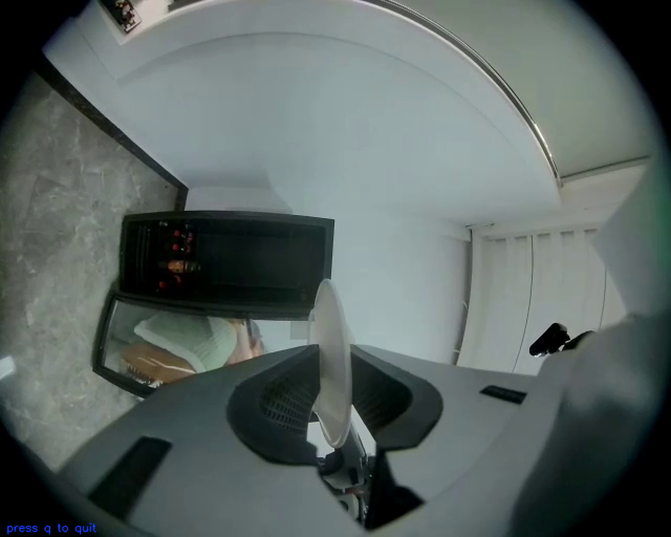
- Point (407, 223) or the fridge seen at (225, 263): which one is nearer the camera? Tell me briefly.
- Looks like the fridge seen at (225, 263).
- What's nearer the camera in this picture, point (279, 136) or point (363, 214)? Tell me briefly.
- Pretty sure it's point (279, 136).
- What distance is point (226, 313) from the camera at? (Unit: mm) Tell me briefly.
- Roughly 464 millimeters from the viewpoint.
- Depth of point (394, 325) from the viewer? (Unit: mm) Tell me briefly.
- About 1247 millimeters from the camera.
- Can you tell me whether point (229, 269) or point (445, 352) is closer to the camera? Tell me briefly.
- That's point (229, 269).
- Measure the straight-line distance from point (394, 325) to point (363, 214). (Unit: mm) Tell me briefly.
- Around 937 millimeters.
